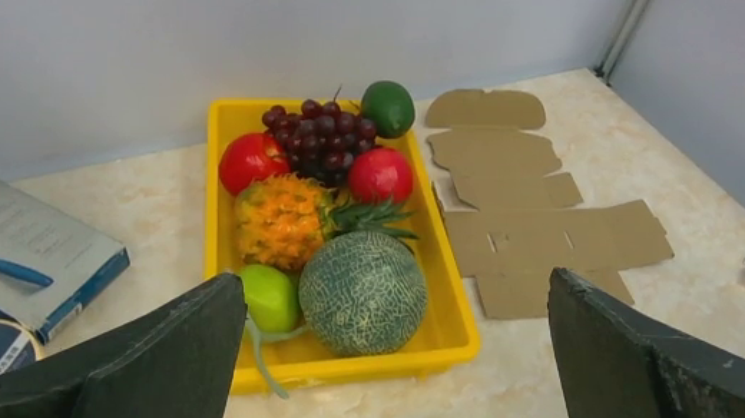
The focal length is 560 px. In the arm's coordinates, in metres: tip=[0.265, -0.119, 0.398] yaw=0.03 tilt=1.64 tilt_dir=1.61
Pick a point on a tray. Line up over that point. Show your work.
Tray: pixel (354, 367)
Where the gripper would land: below the image
Gap right in the image ≈ 0.012 m
Gap up in the image ≈ 0.150 m
Image right, in the arm's axes = (cos(yaw), sin(yaw)) = (cos(0.03), sin(0.03)) = (1.000, 0.030)
Image up, in the arm's axes = (-sin(yaw), cos(yaw)) = (-0.030, 1.000)
Move = gap right × image right + gap up × image up = 0.012 × (1.000, 0.030) + 0.150 × (-0.030, 1.000) = (0.008, 0.150) m
Target = tip + move = (0.265, -0.119) + (0.008, 0.150) = (0.273, 0.031) m
Length of the move = √(0.008² + 0.150²) = 0.150 m
Lined up before the move (within 0.02 m)? 0.150 ≥ 0.02, so no
